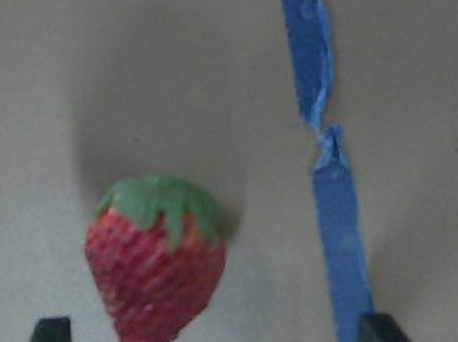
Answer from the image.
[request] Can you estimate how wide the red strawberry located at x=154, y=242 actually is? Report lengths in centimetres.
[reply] About 3.2 centimetres, judging by the image.
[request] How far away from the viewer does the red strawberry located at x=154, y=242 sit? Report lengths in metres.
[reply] The red strawberry located at x=154, y=242 sits about 0.151 metres away.
